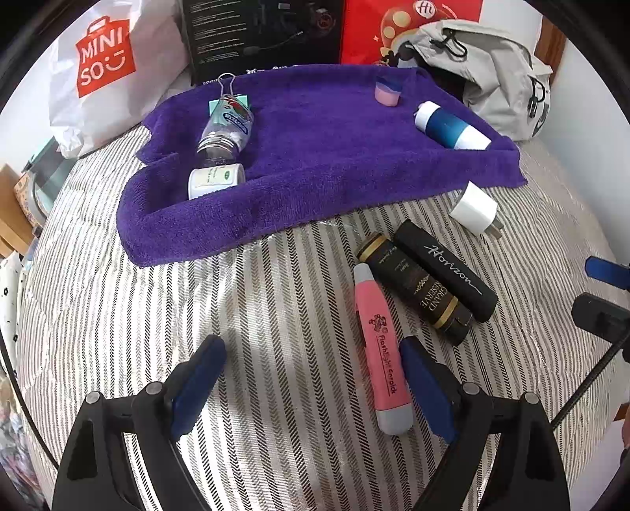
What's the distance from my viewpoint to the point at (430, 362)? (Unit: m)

The camera is separated from the point at (430, 362) by 0.084m.

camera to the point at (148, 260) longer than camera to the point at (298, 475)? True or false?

true

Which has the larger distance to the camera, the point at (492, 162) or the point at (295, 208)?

Of the pair the point at (492, 162) and the point at (295, 208), the one farther out is the point at (492, 162).

